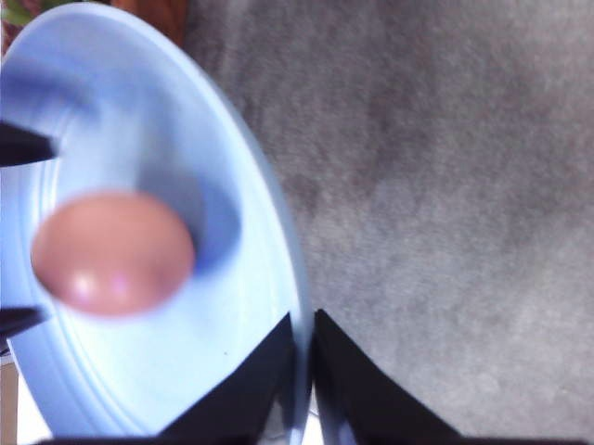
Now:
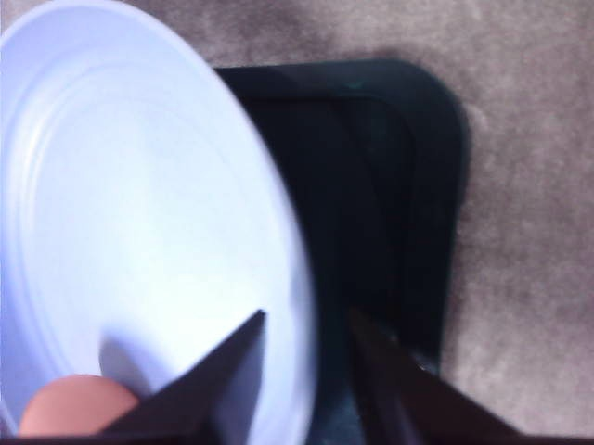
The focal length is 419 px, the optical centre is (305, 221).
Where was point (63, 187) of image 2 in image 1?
out of view
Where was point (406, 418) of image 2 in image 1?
on the gripper
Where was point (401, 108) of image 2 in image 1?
out of view
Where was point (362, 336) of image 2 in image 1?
on the gripper
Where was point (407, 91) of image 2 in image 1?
out of view
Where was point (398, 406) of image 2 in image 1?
on the gripper
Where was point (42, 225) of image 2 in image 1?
out of view
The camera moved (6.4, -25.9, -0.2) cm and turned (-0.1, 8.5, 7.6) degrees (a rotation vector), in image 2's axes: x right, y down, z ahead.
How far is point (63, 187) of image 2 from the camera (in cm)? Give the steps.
Match in image 1: out of view, so can't triangulate
Estimated depth ≈ 18.3 cm
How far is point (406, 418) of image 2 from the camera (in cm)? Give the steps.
Match in image 1: it moves with the camera, so can't triangulate
Estimated depth ≈ 7.5 cm
